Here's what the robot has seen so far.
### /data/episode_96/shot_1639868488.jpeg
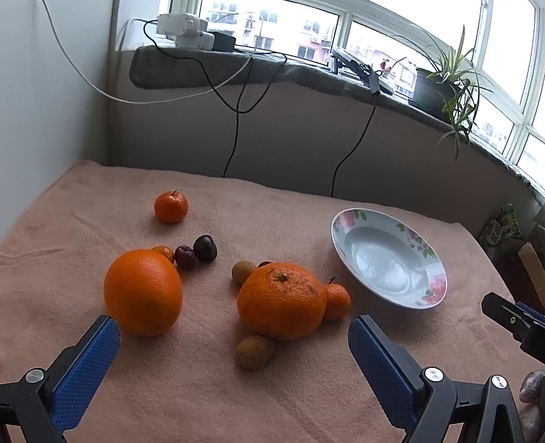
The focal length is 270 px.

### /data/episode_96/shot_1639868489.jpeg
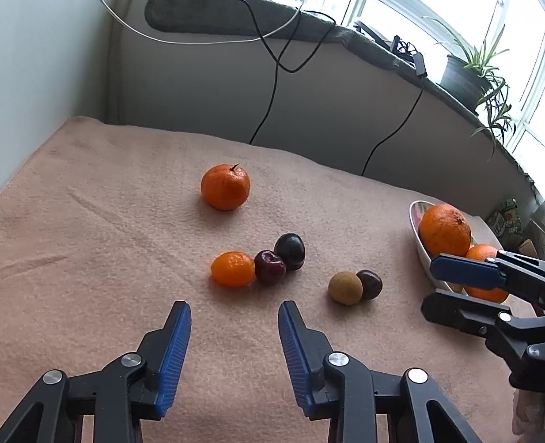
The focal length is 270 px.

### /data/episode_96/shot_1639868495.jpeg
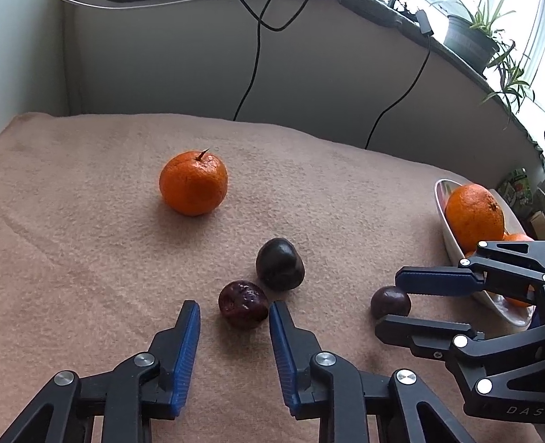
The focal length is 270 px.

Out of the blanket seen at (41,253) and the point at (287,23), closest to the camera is the blanket seen at (41,253).
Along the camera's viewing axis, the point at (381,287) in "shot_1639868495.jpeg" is 0.168 m out.
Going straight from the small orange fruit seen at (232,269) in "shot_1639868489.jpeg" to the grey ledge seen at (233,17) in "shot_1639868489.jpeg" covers 0.367 m.
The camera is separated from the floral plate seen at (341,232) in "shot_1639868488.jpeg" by 0.340 m.
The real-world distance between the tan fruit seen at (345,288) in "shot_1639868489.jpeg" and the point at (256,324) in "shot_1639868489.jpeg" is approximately 0.071 m.
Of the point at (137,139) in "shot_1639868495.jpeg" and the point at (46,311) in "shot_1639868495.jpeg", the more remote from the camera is the point at (137,139) in "shot_1639868495.jpeg".
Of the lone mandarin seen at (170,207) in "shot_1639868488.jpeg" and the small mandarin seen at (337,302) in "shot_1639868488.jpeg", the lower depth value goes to the small mandarin.
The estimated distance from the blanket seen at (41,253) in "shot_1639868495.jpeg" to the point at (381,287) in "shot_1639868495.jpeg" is 0.209 m.
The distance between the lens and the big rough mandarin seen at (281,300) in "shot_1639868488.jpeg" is 0.194 m.
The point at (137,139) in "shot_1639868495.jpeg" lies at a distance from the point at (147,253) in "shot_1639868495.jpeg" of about 0.112 m.
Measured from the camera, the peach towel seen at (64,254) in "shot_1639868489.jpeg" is 0.140 m away.
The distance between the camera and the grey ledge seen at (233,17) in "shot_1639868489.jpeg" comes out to 0.317 m.
